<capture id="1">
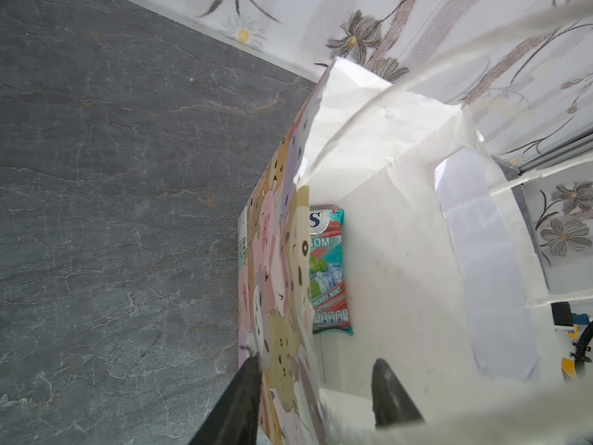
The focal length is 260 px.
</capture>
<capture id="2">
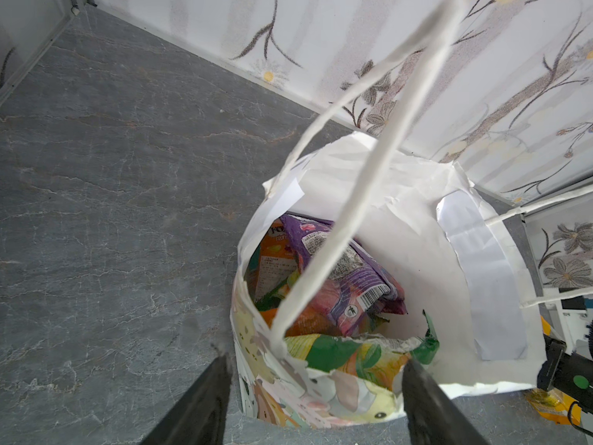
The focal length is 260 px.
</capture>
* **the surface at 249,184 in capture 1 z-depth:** 38.8 centimetres.
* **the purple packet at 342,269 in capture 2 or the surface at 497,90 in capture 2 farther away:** The surface at 497,90 in capture 2.
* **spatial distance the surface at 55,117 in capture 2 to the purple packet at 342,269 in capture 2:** 40.6 centimetres.
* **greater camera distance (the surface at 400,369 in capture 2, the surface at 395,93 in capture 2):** The surface at 395,93 in capture 2.
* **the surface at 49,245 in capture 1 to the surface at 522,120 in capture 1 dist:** 93.0 centimetres.
